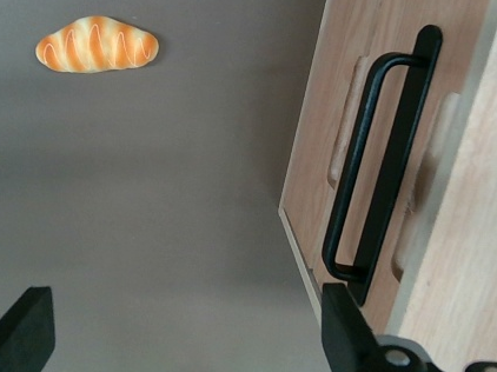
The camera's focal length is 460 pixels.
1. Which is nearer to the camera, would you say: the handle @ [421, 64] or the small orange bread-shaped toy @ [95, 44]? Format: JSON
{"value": "handle"}
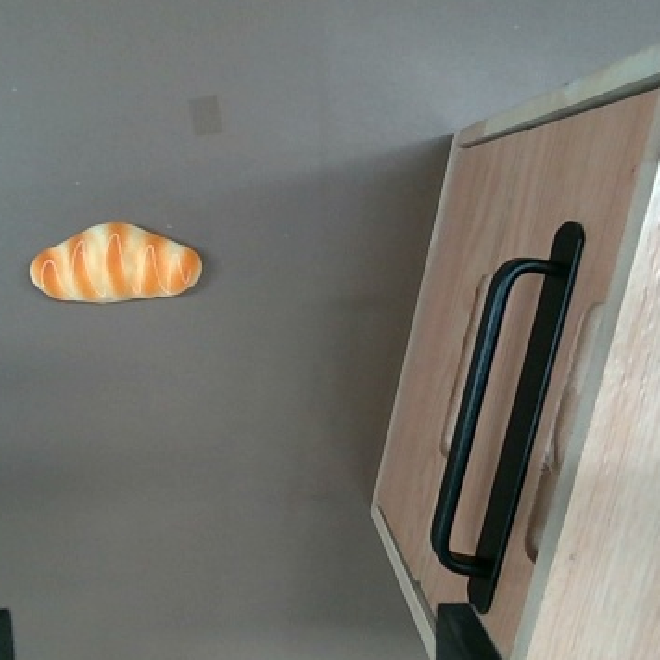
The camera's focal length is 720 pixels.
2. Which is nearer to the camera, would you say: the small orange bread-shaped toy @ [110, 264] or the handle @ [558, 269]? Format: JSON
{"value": "handle"}
